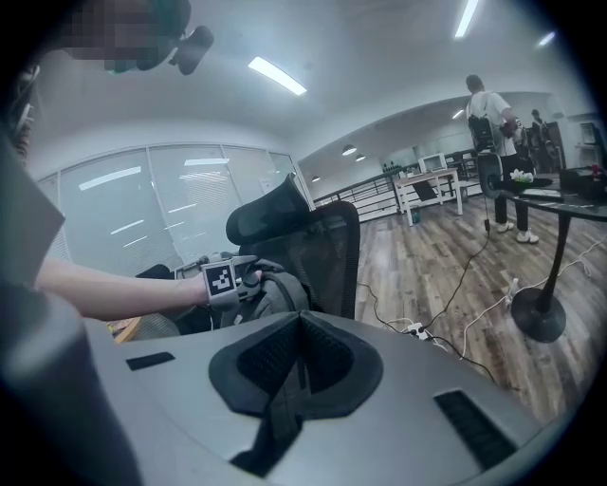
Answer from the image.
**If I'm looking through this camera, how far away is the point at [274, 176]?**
281.1 centimeters.

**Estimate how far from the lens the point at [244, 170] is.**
220.5 centimeters.

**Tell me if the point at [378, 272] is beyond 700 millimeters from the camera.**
Yes.

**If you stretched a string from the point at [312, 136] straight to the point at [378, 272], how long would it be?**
347.7 centimeters.

